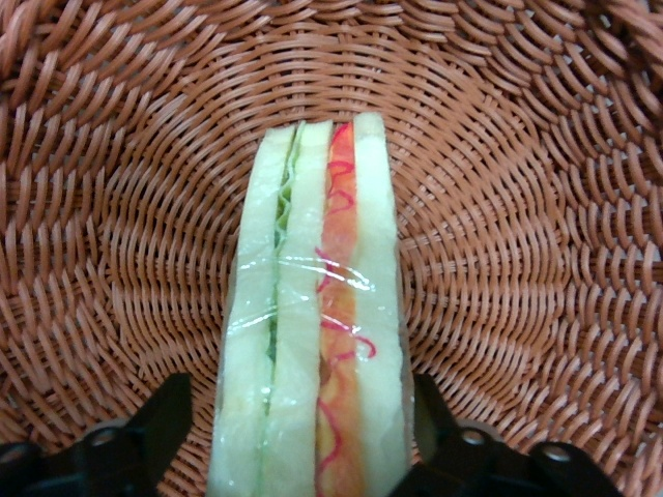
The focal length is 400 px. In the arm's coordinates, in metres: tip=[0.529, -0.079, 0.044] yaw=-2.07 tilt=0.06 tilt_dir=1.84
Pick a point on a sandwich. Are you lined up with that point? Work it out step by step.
Sandwich: at (311, 342)
Where the gripper would land: (311, 349)
Error right in the picture ≈ 0.008 m
Error up in the picture ≈ 0.041 m
Picture right, in the arm's axes = (cos(yaw), sin(yaw)) = (cos(-2.07), sin(-2.07)) = (-0.479, -0.878)
Picture up, in the arm's axes = (-sin(yaw), cos(yaw)) = (0.878, -0.479)
Move = error right × picture right + error up × picture up = 0.008 × (-0.479, -0.878) + 0.041 × (0.878, -0.479) = (0.032, -0.027) m
Target = tip + move = (0.529, -0.079) + (0.032, -0.027) = (0.561, -0.106) m
Length of the move = √(0.032² + (-0.027)²) = 0.042 m
Lined up (within 0.02 m)? 0.042 ≥ 0.02, so no
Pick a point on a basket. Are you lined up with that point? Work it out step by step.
Basket: at (540, 207)
Where the gripper would land: (311, 349)
Error right in the picture ≈ 0.100 m
Error up in the picture ≈ 0.068 m
Picture right, in the arm's axes = (cos(yaw), sin(yaw)) = (cos(-2.07), sin(-2.07)) = (-0.479, -0.878)
Picture up, in the arm's axes = (-sin(yaw), cos(yaw)) = (0.878, -0.479)
Move = error right × picture right + error up × picture up = 0.100 × (-0.479, -0.878) + 0.068 × (0.878, -0.479) = (0.012, -0.120) m
Target = tip + move = (0.529, -0.079) + (0.012, -0.120) = (0.541, -0.199) m
Length of the move = √(0.012² + (-0.120)²) = 0.121 m
Lined up (within 0.02 m)? 0.121 ≥ 0.02, so no
